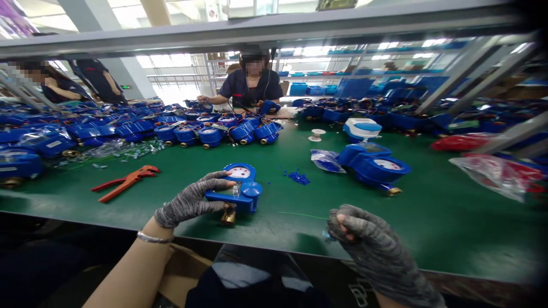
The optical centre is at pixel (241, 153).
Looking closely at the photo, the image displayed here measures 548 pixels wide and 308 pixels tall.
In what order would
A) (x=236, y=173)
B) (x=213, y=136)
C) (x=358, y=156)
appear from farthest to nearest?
(x=213, y=136)
(x=358, y=156)
(x=236, y=173)

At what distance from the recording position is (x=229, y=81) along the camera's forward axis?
1.12 meters

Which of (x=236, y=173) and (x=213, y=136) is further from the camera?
(x=213, y=136)

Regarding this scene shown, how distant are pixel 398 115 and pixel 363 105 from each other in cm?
23.4

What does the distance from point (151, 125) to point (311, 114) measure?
3.080ft

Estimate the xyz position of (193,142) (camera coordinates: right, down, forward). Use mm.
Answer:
(-217, -67, 595)

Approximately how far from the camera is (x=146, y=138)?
705 millimetres

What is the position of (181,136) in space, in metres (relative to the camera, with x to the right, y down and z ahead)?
(-0.268, -0.099, 0.584)

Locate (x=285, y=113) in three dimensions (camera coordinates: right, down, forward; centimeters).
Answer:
(31.9, -38.2, 96.5)

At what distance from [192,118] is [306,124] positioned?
71.5cm

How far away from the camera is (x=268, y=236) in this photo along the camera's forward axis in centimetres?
27.9

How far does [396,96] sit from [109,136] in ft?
5.35

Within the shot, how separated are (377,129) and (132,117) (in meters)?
1.22

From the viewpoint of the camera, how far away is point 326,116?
803 mm

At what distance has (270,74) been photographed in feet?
3.79

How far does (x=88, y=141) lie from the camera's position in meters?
0.68

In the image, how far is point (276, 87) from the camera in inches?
49.06

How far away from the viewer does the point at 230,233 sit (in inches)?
11.81

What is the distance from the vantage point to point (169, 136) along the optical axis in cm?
61.6

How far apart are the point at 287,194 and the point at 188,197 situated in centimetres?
34.6

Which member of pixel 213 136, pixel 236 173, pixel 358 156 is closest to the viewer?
pixel 236 173
